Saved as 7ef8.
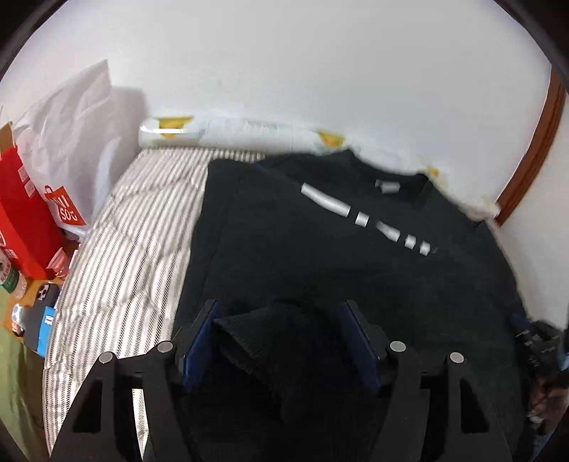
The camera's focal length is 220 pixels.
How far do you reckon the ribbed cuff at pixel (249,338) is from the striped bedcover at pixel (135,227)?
Approximately 16.3 cm.
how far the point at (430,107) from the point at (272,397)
Approximately 47.9 cm.
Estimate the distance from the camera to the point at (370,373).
Approximately 6.9 cm.
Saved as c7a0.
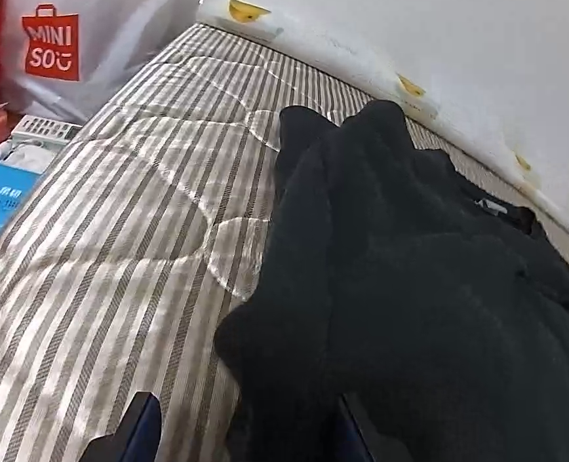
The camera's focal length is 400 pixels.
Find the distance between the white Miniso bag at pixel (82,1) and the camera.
Approximately 35.5 cm.
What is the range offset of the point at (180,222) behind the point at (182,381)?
Approximately 6.3 cm.
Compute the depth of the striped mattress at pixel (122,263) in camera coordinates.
Approximately 17.3 cm.
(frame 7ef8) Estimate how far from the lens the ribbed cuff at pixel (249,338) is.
Approximately 11.2 cm.
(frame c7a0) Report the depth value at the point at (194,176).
Approximately 24.0 cm.
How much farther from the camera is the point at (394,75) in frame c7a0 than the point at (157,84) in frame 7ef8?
27.8 cm.
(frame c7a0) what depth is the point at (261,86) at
Approximately 37.7 cm.
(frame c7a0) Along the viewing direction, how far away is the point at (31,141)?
Approximately 40.1 cm.
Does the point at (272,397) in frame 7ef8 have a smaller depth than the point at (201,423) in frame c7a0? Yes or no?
Yes.
